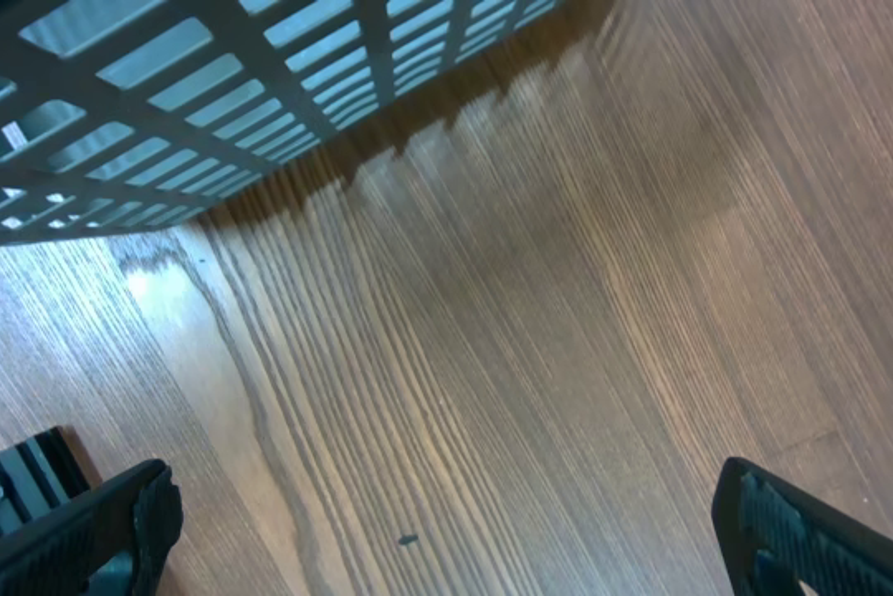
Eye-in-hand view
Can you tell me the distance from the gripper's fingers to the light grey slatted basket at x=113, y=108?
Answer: 12.6 cm
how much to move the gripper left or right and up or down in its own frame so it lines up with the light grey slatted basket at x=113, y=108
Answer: 8.6 cm to the left, 5.6 cm up
